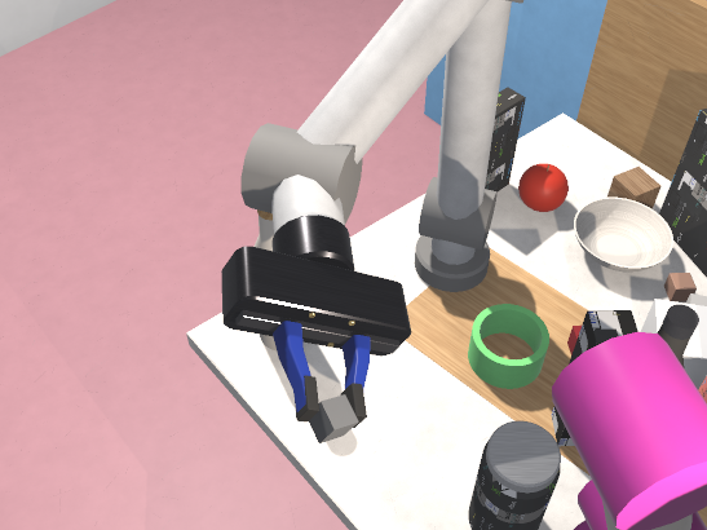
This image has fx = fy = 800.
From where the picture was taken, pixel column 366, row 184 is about 2613 millimeters away.
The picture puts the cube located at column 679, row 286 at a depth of 1033 millimeters.
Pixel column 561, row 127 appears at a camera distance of 1305 millimeters.
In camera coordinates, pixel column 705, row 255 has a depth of 1072 millimeters.
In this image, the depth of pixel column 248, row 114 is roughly 2855 millimeters.
